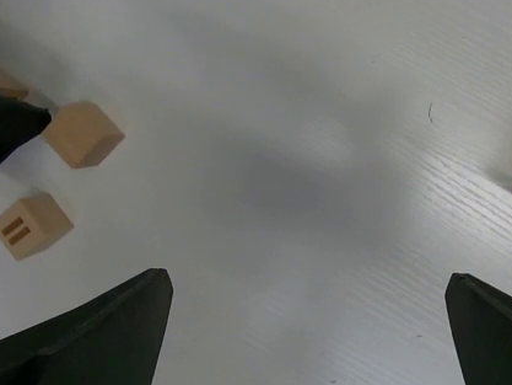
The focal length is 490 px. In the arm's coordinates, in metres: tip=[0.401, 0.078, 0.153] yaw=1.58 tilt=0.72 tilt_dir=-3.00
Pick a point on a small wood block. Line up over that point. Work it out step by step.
Small wood block: at (36, 222)
Spot straight below the gripper: (335, 213)
Gap right in the image ≈ -0.191 m
Gap up in the image ≈ -0.004 m
Image right, in the arm's axes = (cos(yaw), sin(yaw)) = (cos(1.58), sin(1.58)) = (-0.009, 1.000)
Image up, in the arm's axes = (-sin(yaw), cos(yaw)) = (-1.000, -0.009)
Move = gap right × image right + gap up × image up = -0.191 × (-0.009, 1.000) + (-0.004) × (-1.000, -0.009) = (0.006, -0.191) m
Target = tip + move = (0.401, 0.078) + (0.006, -0.191) = (0.407, -0.113) m
Length of the move = √(0.006² + (-0.191)²) = 0.191 m
Already lined up (within 0.02 m)? 0.191 ≥ 0.02, so no
